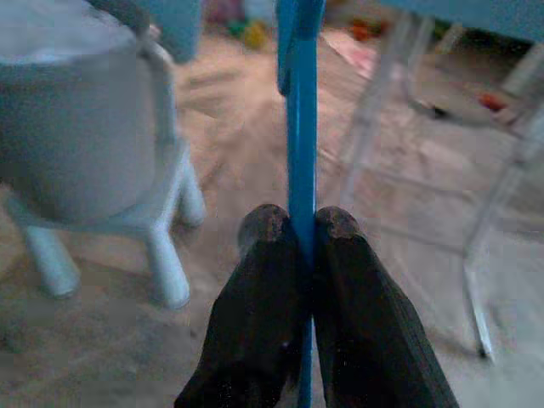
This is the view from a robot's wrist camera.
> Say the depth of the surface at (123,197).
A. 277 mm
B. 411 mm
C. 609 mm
C.
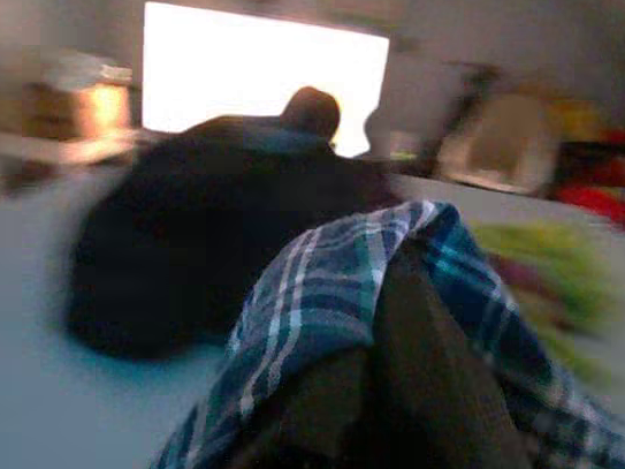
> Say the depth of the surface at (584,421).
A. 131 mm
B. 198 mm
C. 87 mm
C.
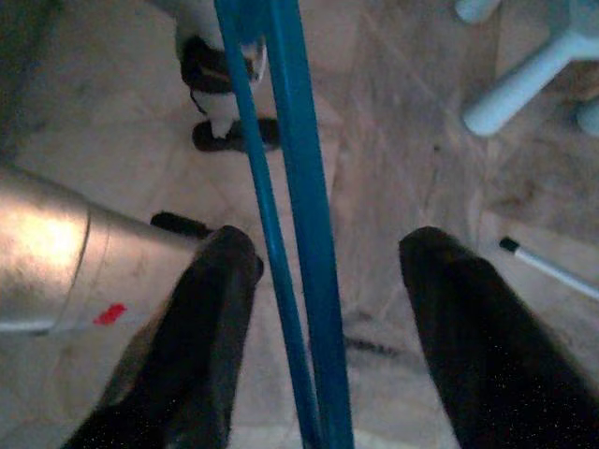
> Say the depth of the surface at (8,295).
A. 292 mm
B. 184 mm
B.
